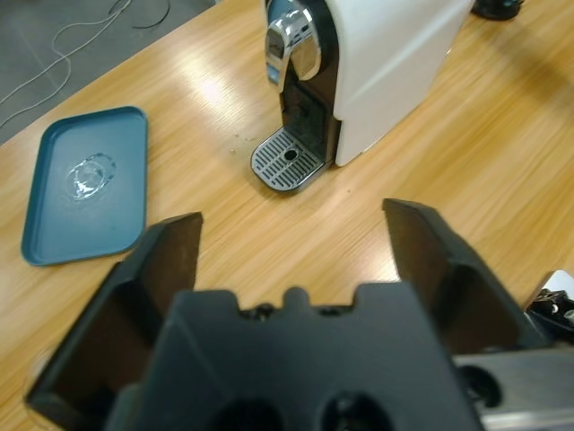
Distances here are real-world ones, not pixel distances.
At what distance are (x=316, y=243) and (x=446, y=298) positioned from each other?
0.846ft

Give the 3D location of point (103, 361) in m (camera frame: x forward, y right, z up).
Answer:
(0.067, -0.048, -0.032)

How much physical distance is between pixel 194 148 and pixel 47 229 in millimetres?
230

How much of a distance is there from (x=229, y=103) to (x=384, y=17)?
281 millimetres

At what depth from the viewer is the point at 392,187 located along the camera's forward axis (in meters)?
0.361

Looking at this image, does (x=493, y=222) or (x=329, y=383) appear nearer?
(x=329, y=383)

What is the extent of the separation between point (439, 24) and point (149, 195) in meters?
0.398

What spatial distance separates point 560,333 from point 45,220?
2.118 ft

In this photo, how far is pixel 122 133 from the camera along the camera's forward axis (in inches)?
16.13

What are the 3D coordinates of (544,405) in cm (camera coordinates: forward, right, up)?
(4.3, 4.2, -2.9)

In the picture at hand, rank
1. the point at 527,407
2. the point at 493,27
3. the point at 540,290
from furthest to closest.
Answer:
the point at 493,27, the point at 540,290, the point at 527,407

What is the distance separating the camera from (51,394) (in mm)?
52

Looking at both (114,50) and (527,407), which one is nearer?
(527,407)

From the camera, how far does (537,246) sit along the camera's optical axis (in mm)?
325

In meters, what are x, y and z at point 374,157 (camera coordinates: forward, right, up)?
(0.377, 0.115, 0.107)

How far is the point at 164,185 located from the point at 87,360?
0.358 meters

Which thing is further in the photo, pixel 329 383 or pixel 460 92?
pixel 460 92

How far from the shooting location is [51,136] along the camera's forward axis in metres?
0.411

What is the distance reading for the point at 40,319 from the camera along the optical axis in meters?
0.326

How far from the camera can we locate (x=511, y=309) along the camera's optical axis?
0.065m

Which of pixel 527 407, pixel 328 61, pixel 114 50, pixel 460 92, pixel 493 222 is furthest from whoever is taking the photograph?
pixel 114 50

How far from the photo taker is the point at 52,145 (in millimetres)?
409

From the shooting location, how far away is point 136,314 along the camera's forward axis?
0.260 ft
